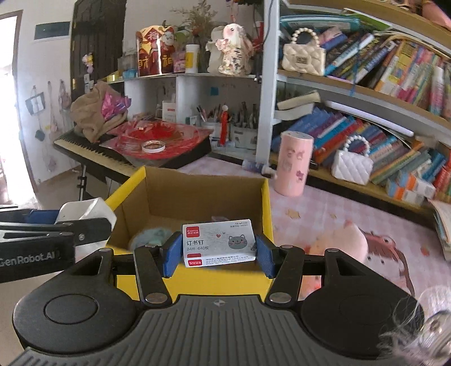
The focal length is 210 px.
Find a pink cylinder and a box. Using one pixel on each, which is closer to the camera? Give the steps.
Pink cylinder: pixel (293, 163), depth ≈ 49.8 cm
Box: pixel (266, 205), depth ≈ 29.7 cm
Comparison: 29.7 < 49.8
Answer: box
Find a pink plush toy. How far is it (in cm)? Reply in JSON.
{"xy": [342, 242], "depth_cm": 29.5}
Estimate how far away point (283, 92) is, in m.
0.649
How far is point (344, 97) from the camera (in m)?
0.556
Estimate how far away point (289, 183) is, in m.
0.524
